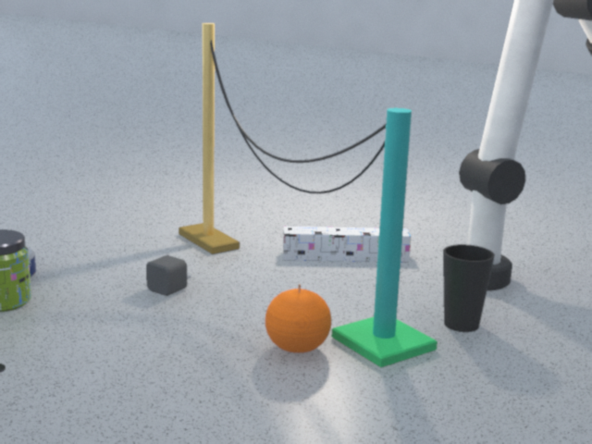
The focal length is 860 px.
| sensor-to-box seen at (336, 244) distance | 135 cm |
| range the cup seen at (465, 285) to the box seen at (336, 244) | 30 cm |
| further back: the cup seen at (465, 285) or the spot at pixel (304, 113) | the spot at pixel (304, 113) |
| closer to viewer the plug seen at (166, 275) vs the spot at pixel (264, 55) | the plug seen at (166, 275) |
